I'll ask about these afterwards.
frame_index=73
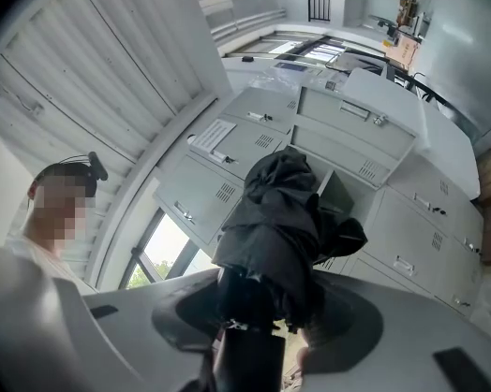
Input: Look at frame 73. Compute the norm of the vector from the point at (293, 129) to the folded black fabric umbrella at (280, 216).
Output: 536 mm
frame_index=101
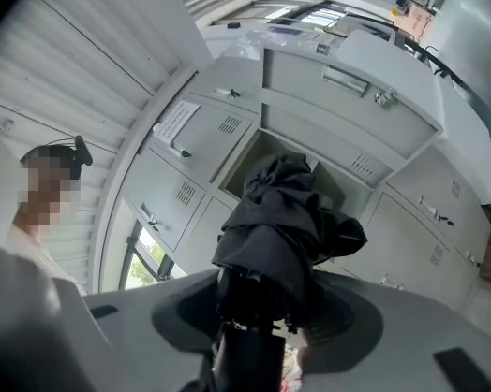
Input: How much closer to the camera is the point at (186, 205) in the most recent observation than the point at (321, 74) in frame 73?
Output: 809 mm
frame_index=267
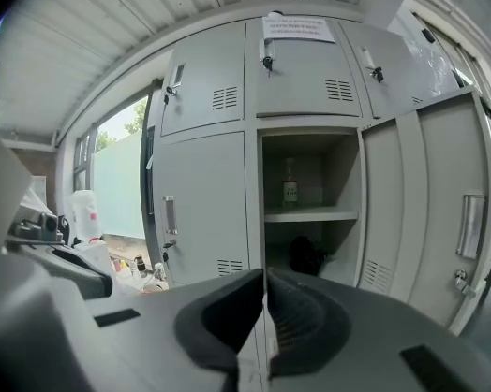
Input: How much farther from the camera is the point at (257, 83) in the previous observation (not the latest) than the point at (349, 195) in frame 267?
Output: 127 mm
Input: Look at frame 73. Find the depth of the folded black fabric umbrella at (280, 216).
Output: 94 mm
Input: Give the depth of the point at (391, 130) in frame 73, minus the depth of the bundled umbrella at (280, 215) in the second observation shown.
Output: 179 mm
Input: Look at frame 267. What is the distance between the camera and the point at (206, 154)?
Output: 347 mm
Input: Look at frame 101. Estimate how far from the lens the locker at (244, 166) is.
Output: 536 mm
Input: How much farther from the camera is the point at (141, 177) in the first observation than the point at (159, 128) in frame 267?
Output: 958 mm
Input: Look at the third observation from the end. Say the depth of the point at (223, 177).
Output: 609 mm
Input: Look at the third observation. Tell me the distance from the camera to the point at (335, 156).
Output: 443 mm
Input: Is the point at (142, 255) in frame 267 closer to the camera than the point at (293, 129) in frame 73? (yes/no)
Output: No
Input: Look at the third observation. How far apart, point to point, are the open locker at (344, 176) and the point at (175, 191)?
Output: 506 mm
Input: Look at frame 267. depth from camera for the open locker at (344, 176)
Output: 384 mm
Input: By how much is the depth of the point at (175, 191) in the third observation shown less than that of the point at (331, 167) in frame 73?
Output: 159 mm
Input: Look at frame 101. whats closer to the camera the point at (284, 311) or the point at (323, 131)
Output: The point at (284, 311)
